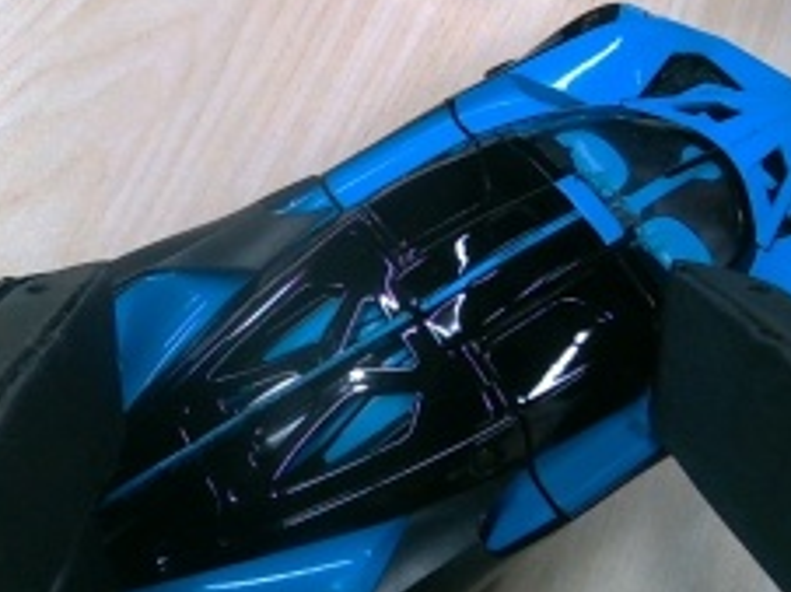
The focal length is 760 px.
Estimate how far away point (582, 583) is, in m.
0.114
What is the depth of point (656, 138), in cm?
12.1
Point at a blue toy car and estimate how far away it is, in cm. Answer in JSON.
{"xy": [383, 338], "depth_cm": 9.7}
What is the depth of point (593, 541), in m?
0.117
